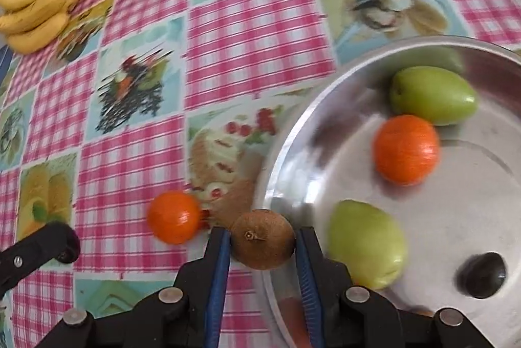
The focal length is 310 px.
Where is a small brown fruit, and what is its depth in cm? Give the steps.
Location: (261, 234)
Edge pixels: (260, 209), (265, 269)
Size in the image = sqrt((265 - 260)^2 + (269 - 209)^2) = 60 px
Physical size ≈ 2.5 cm
Distance = focal length * physical size / size in the image = 310 * 2.5 / 60 = 12.9 cm
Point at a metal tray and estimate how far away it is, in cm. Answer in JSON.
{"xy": [517, 186], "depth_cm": 15.3}
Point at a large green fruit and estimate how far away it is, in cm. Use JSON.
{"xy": [364, 237], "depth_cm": 14.7}
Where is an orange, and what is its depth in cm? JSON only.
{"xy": [407, 142], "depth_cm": 15.4}
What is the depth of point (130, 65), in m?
0.30
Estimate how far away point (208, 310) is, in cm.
7.7
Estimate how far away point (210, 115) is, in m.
0.24
